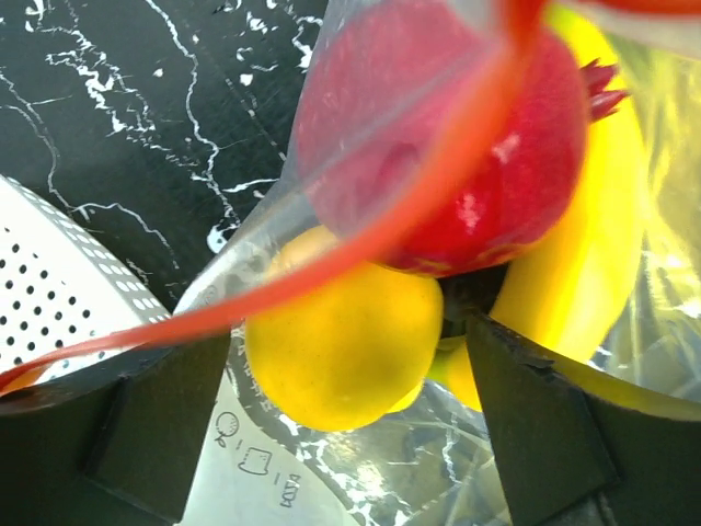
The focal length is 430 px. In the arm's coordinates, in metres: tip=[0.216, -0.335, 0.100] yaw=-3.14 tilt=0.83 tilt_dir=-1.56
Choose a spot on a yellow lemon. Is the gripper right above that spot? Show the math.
Yellow lemon: pixel (340, 341)
Spot straight below the gripper: (346, 322)
Offset right in the picture: about -0.002 m
Offset up in the picture: about -0.007 m
Picture right, in the arm's axes = (cos(yaw), sin(yaw)) = (cos(-3.14), sin(-3.14)) = (-1.000, -0.002)
Picture up, in the arm's axes = (-sin(yaw), cos(yaw)) = (0.002, -1.000)
Move = offset right * picture right + offset up * picture up = -0.002 * (-1.000, -0.002) + (-0.007) * (0.002, -1.000) = (0.002, 0.007) m
New position = tip + move = (0.216, -0.335) + (0.002, 0.007) = (0.218, -0.328) m
Distance to move = sqrt(0.002^2 + 0.007^2) = 0.007 m
Lined up (within 0.02 m)? 0.007 < 0.02, so yes
